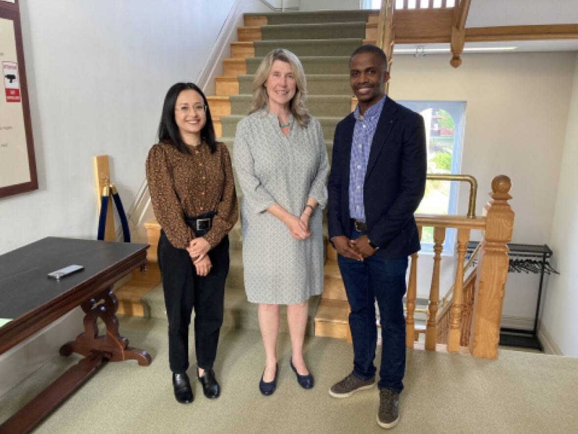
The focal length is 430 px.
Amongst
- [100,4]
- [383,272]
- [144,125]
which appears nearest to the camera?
[383,272]

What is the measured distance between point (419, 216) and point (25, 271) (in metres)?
1.77

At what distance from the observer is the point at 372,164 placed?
1581mm

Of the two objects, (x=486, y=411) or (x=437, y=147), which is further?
(x=437, y=147)

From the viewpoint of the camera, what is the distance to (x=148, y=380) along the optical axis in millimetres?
2053

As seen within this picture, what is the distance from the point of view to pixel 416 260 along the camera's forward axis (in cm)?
215

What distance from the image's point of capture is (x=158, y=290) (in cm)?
275

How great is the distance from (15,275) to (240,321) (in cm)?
124

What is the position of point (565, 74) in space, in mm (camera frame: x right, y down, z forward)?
(3677, -1892, 5664)

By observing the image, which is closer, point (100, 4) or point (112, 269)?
point (112, 269)

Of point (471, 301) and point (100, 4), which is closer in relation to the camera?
point (100, 4)

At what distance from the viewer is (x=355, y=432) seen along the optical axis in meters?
1.72

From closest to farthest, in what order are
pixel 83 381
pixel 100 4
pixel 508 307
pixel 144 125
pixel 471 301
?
pixel 83 381 → pixel 100 4 → pixel 144 125 → pixel 471 301 → pixel 508 307

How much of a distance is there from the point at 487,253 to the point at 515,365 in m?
0.60

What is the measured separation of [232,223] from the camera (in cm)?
182

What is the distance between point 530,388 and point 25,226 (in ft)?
8.17

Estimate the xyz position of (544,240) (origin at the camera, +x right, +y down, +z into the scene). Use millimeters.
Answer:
(3657, 336, 6098)

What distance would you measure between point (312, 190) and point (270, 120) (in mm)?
338

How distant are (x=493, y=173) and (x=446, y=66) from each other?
1.64 metres

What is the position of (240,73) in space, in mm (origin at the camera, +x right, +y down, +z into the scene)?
(-456, -1339, 3994)

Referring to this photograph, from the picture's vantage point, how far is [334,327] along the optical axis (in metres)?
2.43

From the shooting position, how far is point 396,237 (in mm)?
1630

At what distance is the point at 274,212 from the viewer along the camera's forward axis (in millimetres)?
1744
